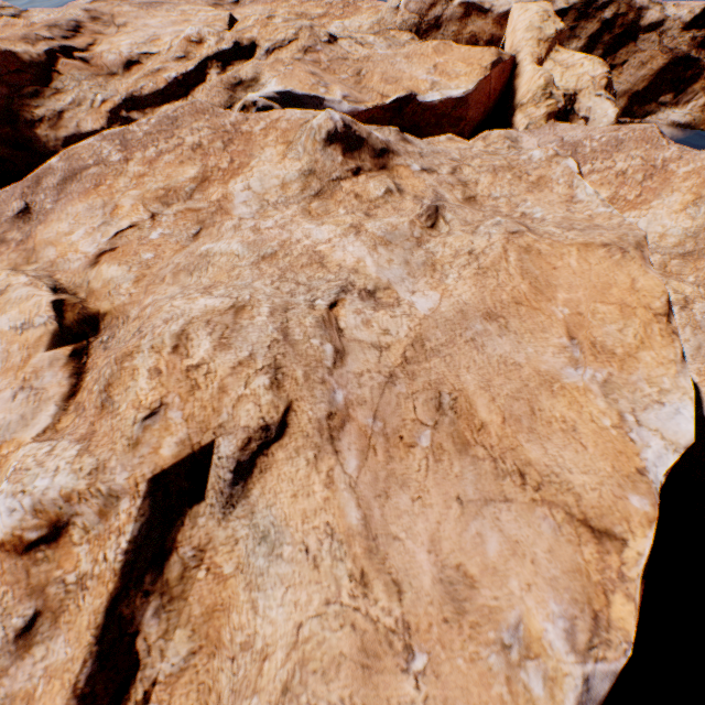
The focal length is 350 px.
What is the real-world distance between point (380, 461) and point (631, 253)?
13.9 metres

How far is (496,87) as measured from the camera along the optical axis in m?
35.3

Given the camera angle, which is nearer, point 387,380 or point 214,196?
point 387,380

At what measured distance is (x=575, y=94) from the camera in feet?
114

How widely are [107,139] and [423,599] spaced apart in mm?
30465

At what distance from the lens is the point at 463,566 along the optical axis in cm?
988

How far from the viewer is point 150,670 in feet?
32.8

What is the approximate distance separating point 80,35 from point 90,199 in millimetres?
29327

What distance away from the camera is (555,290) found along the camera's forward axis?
15.0 metres

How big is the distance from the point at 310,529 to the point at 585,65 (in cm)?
4851

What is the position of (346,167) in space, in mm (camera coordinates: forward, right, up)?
(22016, -378, 11524)

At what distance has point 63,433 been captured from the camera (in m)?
12.6

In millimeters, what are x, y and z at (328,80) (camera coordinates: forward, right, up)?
(30391, -2042, 23410)

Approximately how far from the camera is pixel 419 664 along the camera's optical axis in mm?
8242

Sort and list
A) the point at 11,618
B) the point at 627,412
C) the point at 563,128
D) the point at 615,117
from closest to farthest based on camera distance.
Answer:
the point at 11,618 → the point at 627,412 → the point at 563,128 → the point at 615,117

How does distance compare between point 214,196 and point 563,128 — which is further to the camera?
point 563,128

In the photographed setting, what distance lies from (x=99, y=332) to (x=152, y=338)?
5513 millimetres

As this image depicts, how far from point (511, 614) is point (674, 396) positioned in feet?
32.6

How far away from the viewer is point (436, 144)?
27.6 meters

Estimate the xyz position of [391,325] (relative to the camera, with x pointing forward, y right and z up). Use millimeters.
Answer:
(14789, 1641, 1132)

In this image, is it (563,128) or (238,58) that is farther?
(238,58)

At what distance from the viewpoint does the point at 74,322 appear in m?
15.8

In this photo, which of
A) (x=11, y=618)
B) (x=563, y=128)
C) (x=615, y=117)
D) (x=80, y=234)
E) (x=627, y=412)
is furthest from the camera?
(x=615, y=117)
